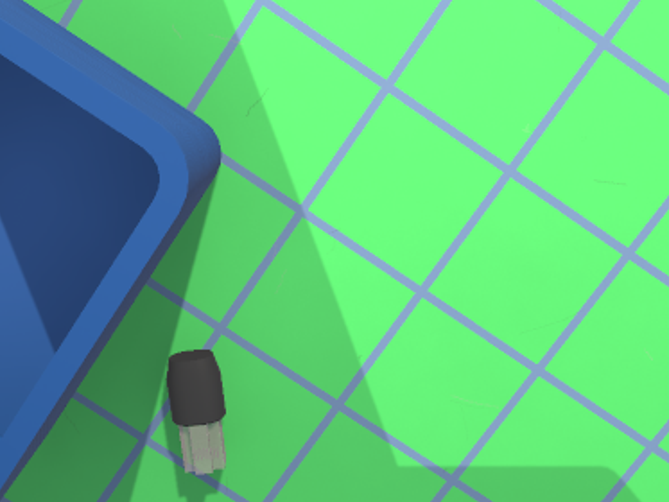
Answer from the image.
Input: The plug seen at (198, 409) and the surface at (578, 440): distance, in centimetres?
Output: about 11.2 centimetres
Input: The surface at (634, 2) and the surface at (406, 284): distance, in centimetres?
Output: about 9.7 centimetres
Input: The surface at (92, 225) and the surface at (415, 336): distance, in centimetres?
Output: about 9.8 centimetres
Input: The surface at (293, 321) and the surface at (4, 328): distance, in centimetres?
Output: about 8.4 centimetres
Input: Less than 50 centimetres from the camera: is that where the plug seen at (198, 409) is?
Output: yes
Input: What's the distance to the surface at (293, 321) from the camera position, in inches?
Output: about 8.7 inches
